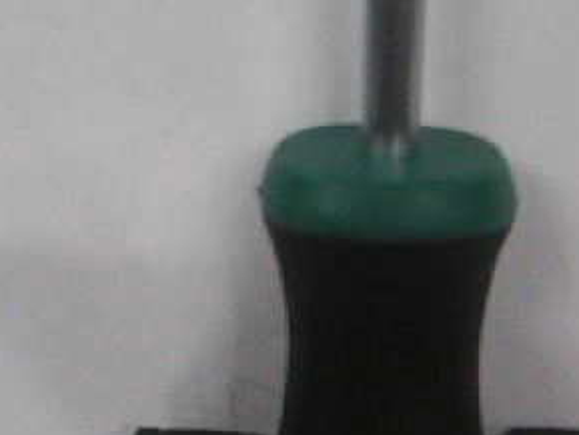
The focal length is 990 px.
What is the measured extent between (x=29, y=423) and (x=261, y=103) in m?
0.05

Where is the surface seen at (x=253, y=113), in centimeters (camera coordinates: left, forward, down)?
(0.4, 11.1, -1.2)

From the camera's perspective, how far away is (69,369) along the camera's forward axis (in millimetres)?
122

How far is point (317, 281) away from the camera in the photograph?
0.09 meters

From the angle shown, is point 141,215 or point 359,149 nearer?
point 359,149

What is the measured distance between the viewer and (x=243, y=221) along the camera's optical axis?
11.3cm

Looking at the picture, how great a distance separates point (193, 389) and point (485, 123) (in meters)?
0.05

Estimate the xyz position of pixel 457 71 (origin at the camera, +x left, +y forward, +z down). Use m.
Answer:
(-0.018, 0.106, -0.016)

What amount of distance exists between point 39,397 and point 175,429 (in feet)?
0.07

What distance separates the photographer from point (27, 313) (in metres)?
0.12

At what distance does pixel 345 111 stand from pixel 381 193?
2.0 cm

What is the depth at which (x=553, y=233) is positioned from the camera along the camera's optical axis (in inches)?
4.40

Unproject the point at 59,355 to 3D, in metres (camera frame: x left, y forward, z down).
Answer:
(0.027, 0.122, 0.017)

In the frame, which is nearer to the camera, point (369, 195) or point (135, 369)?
point (369, 195)

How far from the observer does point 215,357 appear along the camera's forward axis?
11.8 centimetres

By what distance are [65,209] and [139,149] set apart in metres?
0.01

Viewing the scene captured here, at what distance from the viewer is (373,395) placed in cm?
9.4

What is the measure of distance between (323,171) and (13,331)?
49mm

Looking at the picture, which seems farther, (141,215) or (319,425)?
(141,215)

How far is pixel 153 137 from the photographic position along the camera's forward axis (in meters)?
0.11

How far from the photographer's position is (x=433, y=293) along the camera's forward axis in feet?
0.30
